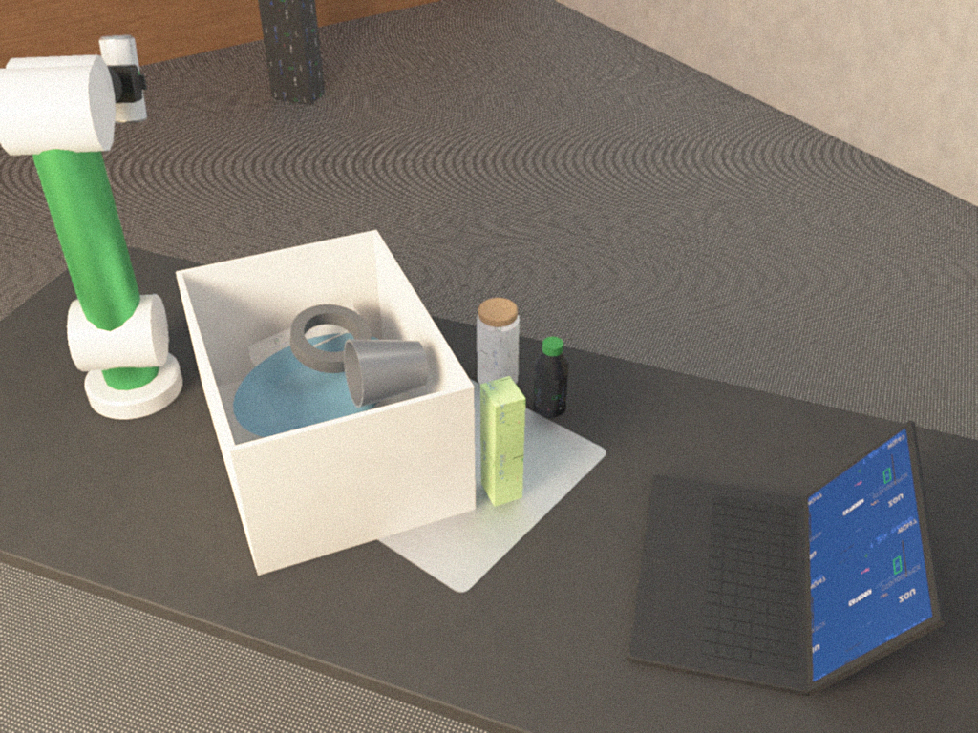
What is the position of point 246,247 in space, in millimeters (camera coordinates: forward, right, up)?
(3228, -788, 387)

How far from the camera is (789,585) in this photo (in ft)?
4.088

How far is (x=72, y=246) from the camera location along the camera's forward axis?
134.6cm

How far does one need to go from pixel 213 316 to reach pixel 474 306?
153.7cm

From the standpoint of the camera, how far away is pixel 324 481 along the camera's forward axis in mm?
1220

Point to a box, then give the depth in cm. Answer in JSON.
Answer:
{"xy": [501, 440], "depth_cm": 129.1}

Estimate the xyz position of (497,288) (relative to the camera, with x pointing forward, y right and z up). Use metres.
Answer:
(3.045, 0.025, 0.239)

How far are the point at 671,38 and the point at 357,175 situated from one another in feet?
5.615

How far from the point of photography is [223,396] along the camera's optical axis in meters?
1.541

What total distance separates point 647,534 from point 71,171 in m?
0.885

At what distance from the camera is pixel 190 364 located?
161.2cm

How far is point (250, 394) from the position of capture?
1.388 m

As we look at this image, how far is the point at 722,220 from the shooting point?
3357mm

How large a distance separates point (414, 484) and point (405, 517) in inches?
2.33

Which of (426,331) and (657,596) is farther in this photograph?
(426,331)

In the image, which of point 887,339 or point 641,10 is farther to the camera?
point 641,10

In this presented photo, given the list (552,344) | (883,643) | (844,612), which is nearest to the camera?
(883,643)

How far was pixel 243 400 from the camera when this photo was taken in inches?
54.27
